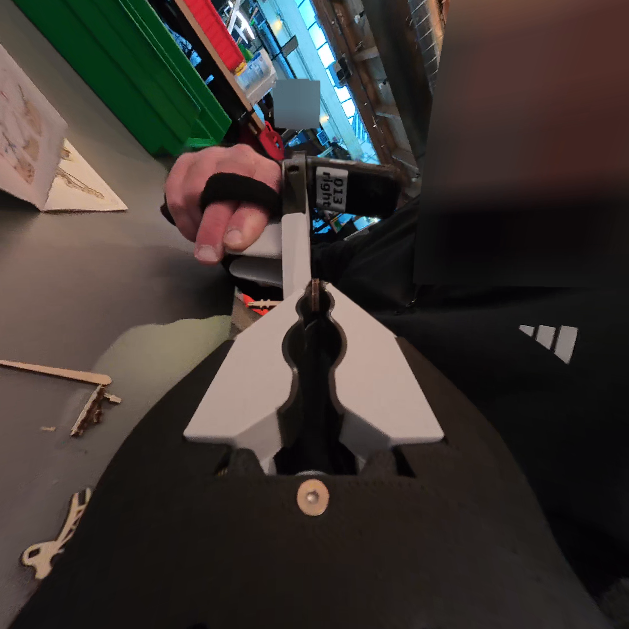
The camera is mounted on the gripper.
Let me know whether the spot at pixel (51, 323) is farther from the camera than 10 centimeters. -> Yes
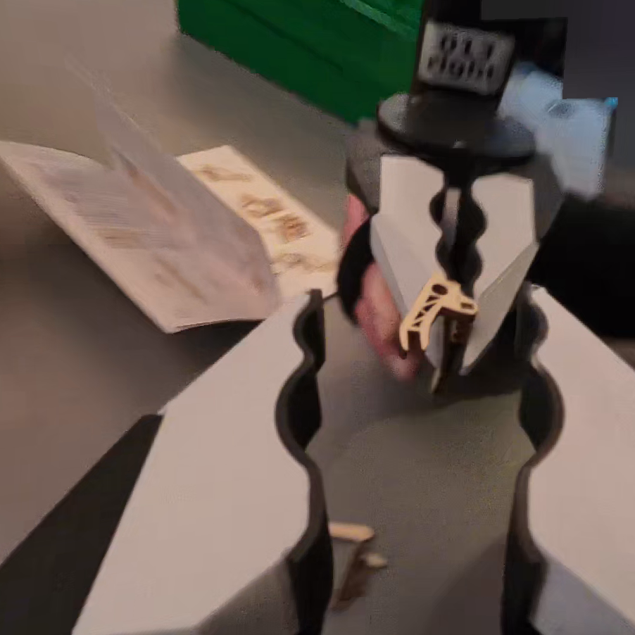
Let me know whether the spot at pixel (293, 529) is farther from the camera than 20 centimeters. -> No
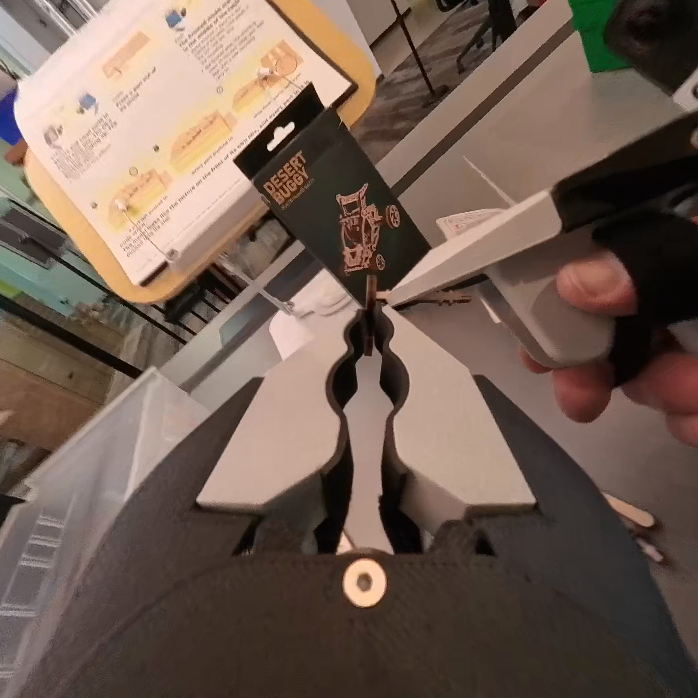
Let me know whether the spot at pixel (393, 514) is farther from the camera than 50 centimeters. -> No
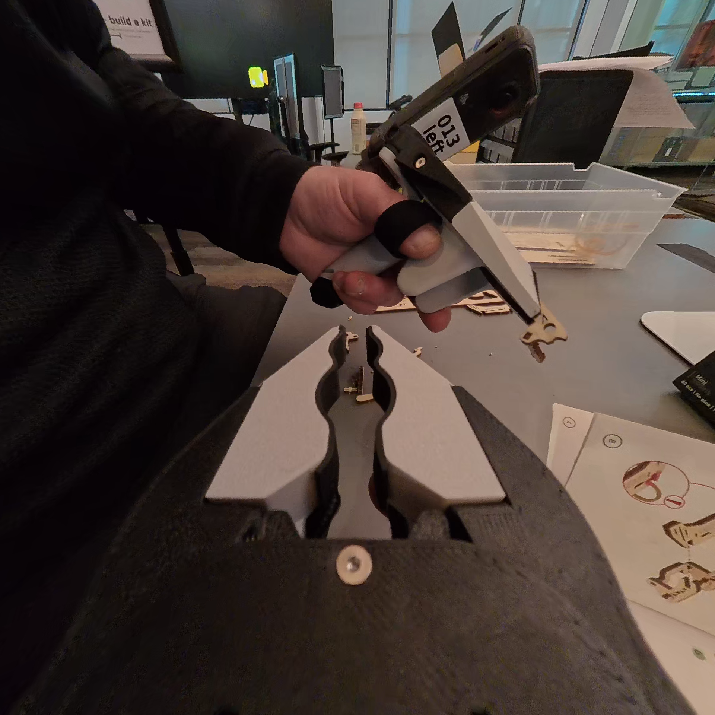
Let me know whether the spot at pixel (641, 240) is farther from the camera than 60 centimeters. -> No
